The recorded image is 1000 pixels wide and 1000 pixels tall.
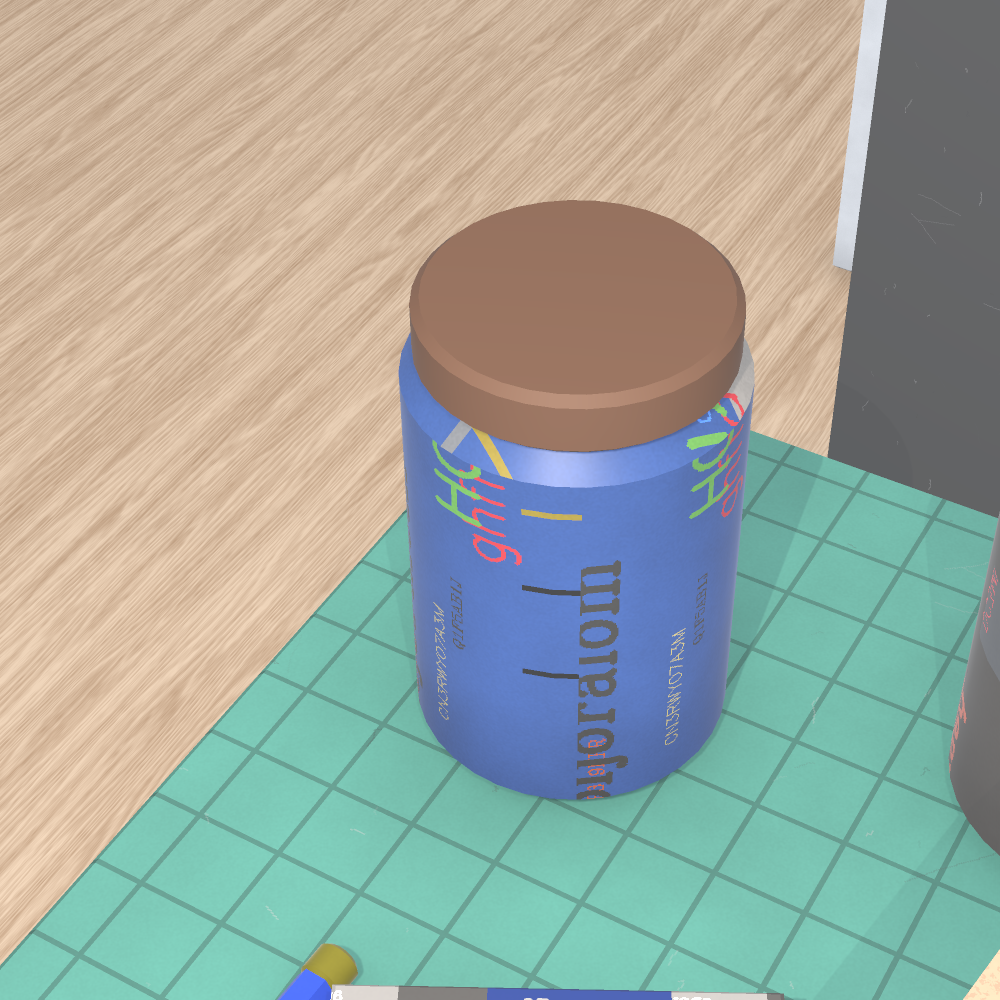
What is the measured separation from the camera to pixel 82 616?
1732 mm

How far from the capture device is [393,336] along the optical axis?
2003mm

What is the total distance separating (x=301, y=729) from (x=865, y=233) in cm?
48.0

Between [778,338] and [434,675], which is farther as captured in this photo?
[778,338]

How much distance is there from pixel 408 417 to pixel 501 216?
50mm

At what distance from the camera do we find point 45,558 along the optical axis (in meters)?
1.783

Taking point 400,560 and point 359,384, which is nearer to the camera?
point 400,560

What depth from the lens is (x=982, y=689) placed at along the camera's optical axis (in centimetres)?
44.8

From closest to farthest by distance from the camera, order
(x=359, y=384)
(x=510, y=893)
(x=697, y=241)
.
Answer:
(x=697, y=241) < (x=510, y=893) < (x=359, y=384)

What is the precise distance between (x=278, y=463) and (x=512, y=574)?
145.5cm

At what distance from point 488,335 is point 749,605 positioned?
14.8cm

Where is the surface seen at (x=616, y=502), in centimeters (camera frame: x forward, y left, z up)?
(41.2, -2.3, -0.1)

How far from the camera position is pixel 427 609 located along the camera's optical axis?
462 mm

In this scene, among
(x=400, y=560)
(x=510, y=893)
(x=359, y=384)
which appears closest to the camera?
(x=510, y=893)

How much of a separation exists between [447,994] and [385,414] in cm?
152.3

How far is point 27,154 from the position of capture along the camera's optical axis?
7.358 ft

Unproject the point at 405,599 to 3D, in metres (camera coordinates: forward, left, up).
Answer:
(0.533, 0.025, -0.026)

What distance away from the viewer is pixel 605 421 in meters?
0.401

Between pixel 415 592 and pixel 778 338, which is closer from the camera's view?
pixel 415 592

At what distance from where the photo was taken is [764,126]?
7.431ft

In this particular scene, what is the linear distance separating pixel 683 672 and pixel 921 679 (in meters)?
0.082

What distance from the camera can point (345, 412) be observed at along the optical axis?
192.0 centimetres

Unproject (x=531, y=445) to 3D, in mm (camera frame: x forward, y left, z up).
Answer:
(407, -6, 11)
